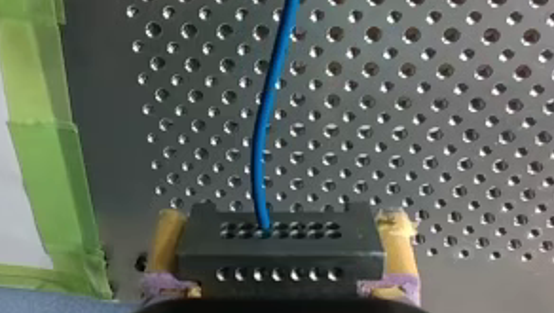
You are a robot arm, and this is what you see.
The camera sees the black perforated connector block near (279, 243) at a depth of 109 mm.
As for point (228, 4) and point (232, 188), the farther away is point (232, 188).
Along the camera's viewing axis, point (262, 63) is 321 mm out.
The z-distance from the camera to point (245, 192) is 369 mm.
